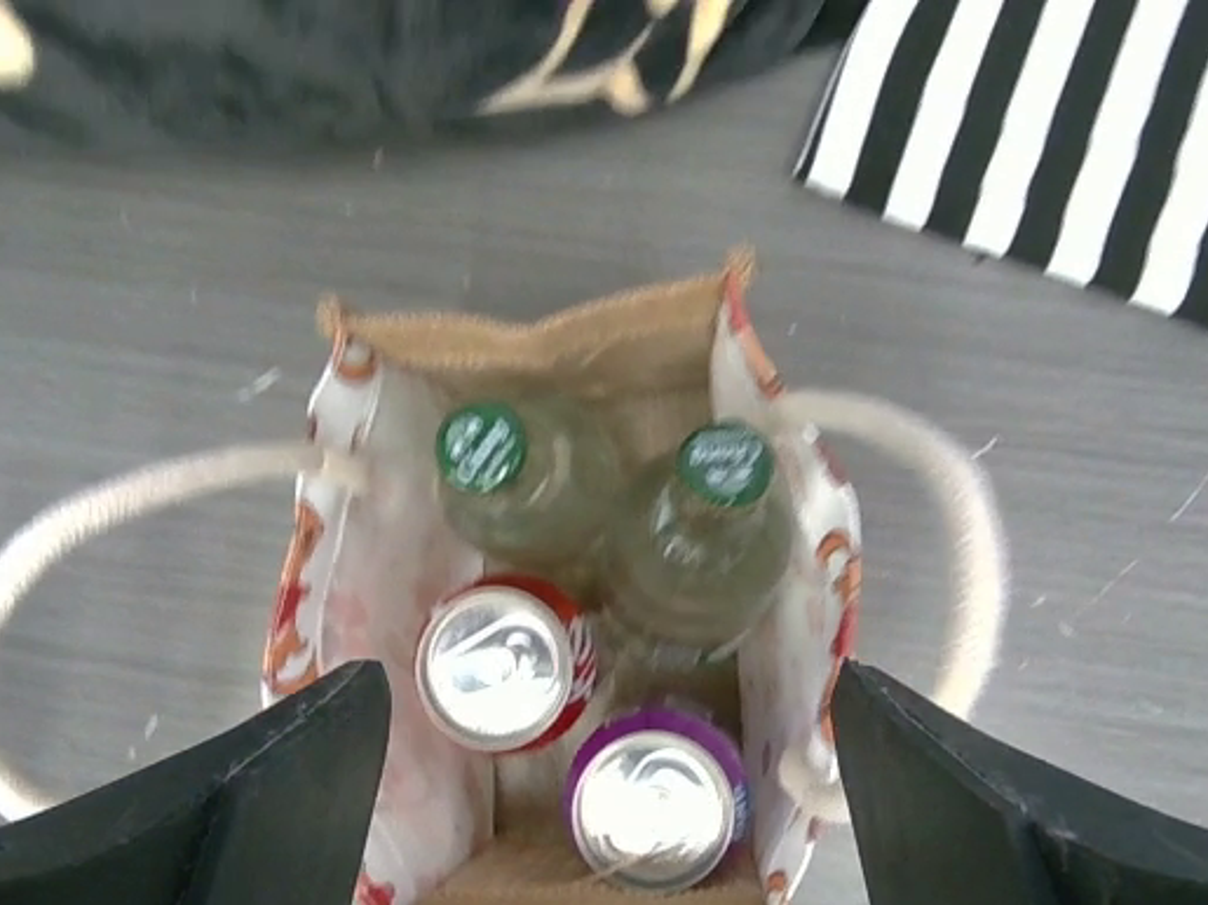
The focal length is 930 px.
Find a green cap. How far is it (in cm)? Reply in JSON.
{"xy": [479, 439], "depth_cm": 26.1}
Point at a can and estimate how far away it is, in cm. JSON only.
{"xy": [505, 655], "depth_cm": 31.1}
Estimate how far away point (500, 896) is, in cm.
30.4
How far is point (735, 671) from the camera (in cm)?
40.8
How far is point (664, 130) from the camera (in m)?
0.427
